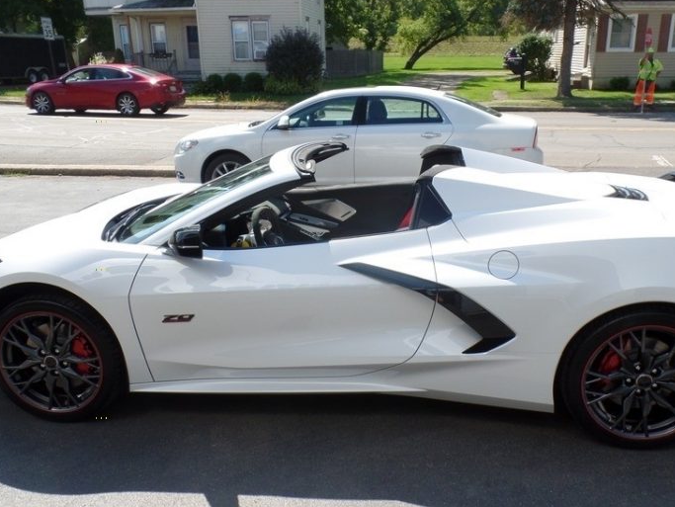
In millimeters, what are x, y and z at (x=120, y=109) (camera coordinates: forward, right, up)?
(21236, -6670, 4427)

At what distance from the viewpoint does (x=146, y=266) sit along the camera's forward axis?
11.4 feet

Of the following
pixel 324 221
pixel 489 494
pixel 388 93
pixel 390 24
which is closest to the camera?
pixel 489 494

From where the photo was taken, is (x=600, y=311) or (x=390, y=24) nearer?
(x=600, y=311)

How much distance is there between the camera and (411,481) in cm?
310

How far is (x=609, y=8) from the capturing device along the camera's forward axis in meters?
26.2

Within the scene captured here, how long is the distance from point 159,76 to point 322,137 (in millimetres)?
14313

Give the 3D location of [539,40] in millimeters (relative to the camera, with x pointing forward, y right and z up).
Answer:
(34283, 10336, 10914)

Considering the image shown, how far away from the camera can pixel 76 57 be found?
46.1 meters

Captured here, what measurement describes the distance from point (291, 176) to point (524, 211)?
1204 mm

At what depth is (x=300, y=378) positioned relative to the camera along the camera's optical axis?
3.41 meters

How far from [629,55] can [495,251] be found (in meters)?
30.6

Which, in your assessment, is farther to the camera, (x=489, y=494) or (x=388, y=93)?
(x=388, y=93)

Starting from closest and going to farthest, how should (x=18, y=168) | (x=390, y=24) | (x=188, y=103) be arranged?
1. (x=18, y=168)
2. (x=188, y=103)
3. (x=390, y=24)

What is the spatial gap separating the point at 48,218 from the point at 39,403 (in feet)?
16.0

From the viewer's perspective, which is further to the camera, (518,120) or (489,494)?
(518,120)

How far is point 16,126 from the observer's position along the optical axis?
18.2 meters

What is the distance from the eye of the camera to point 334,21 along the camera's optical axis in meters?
44.1

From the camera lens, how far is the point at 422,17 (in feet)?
195

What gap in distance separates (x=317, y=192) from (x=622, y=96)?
1008 inches

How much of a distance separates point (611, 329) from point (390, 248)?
1114 millimetres

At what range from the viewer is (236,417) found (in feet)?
12.2

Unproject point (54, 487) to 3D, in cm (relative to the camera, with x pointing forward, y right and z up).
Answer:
(315, -131, -109)
